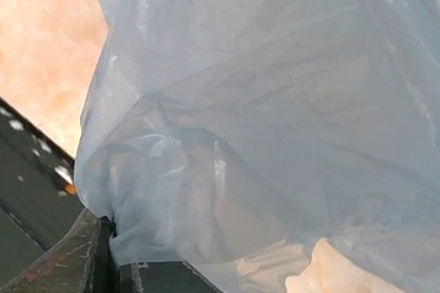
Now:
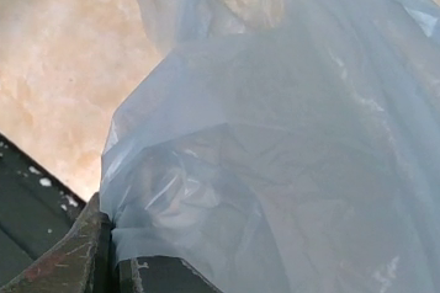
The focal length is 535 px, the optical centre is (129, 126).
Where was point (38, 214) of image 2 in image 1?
[8, 160]
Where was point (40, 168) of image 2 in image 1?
[10, 109]
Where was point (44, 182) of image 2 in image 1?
[16, 125]
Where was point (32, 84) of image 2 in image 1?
[3, 16]
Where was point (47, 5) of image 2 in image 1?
out of view
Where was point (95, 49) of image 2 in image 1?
out of view
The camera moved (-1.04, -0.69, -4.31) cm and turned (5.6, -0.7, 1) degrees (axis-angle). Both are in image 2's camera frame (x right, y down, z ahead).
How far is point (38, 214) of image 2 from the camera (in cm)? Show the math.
Match in image 1: (8, 160)
Lens distortion: small
With the camera's turn undone = (8, 160) rotated by (-5.6, 0.7, -1) degrees = (15, 215)
Shift in x = 15 - 38 = -23 px
Pixels from centre = 15 - 129 = -114 px
Depth = (focal length · move right - pixels from centre · move ahead) / shift = (535 · (-1.04) - (-114) · (-4.31)) / (-23) = (-556.4 - 491.34) / (-23) = -1047.74 / (-23) = 45.6 cm
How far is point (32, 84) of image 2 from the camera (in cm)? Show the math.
Match in image 1: (3, 16)
Lens distortion: small
With the camera's turn undone = (3, 16) rotated by (-5.6, 0.7, -1) degrees = (10, 72)
Shift in x = 10 - 32 = -22 px
Pixels from centre = 10 - 129 = -119 px
Depth = (focal length · move right - pixels from centre · move ahead) / shift = (535 · (-1.04) - (-119) · (-4.31)) / (-22) = (-556.4 - 512.89) / (-22) = -1069.29 / (-22) = 48.6 cm
